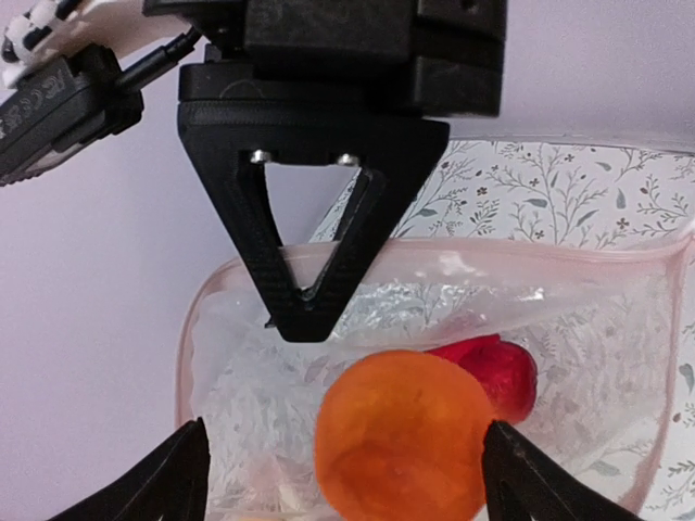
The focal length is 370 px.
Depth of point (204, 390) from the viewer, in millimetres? 652 millimetres
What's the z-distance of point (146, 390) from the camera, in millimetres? 589 millimetres
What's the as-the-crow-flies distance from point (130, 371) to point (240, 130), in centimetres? 65.2 centimetres
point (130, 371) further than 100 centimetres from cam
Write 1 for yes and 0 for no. 0
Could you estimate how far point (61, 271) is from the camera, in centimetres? 47.6 centimetres
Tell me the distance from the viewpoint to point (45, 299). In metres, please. 0.464 metres
